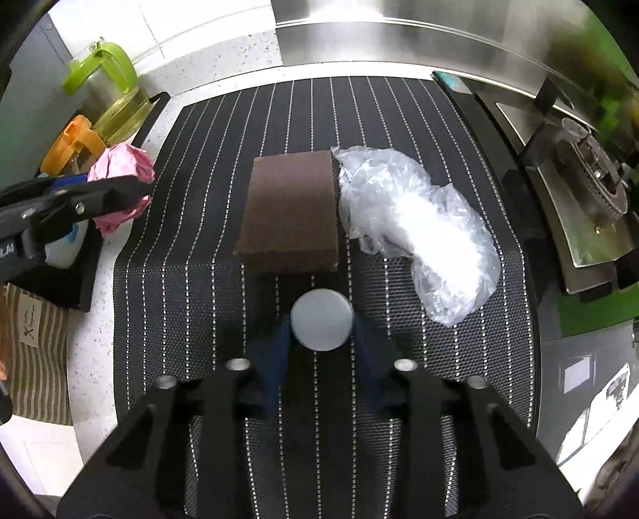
Measuring distance in pixels from the image's bottom edge, which of the white round lid or the brown block at (289, 226) is closer?
[a] the white round lid [b] the brown block
Answer: a
Pulling a blind down over this picture from the top, which disappears first: the white round lid or the brown block at (289, 226)?
[a] the white round lid [b] the brown block
Answer: b
